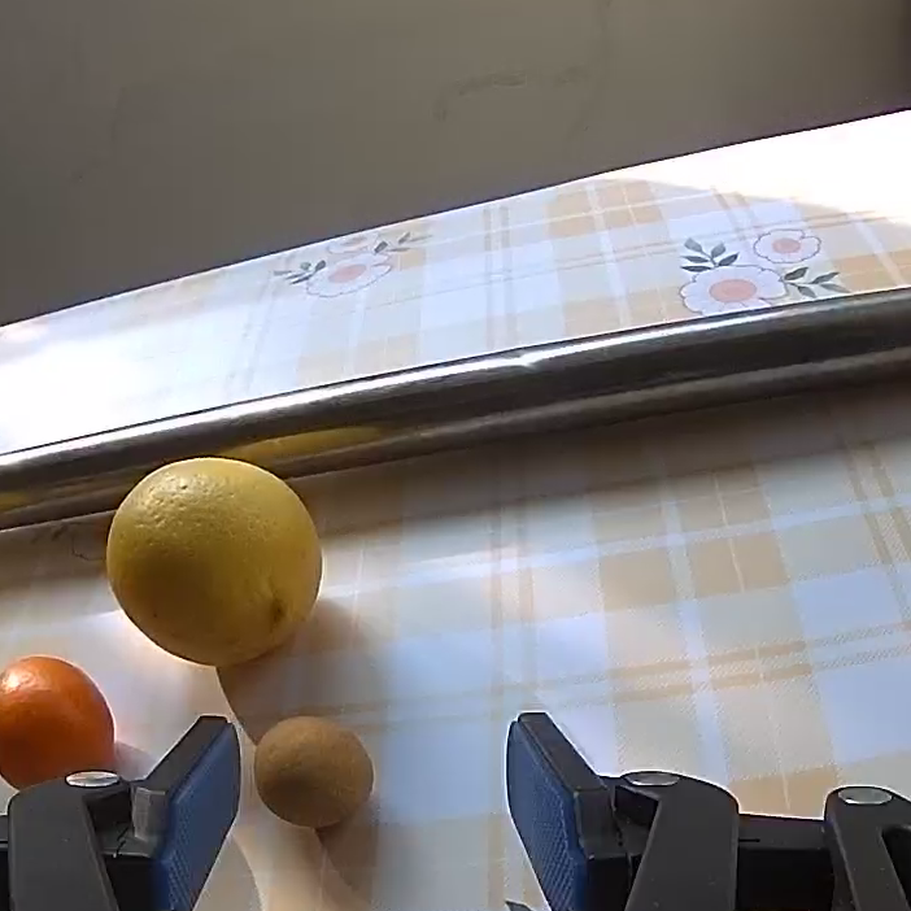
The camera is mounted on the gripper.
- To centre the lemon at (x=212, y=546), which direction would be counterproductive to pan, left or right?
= right
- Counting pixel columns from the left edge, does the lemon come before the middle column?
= yes
